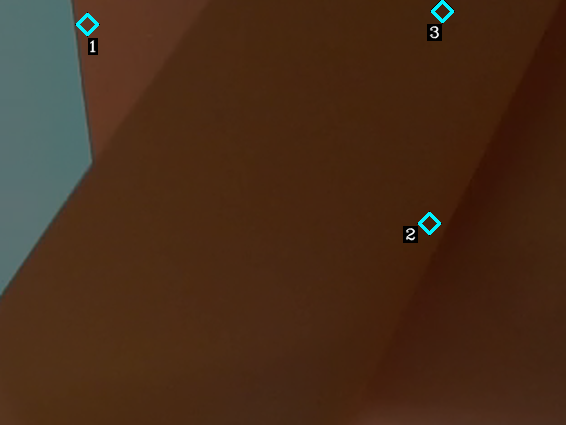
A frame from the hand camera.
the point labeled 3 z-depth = 7 centimetres
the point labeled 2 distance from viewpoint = 7 centimetres
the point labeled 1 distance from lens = 10 centimetres
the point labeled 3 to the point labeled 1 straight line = 5 centimetres
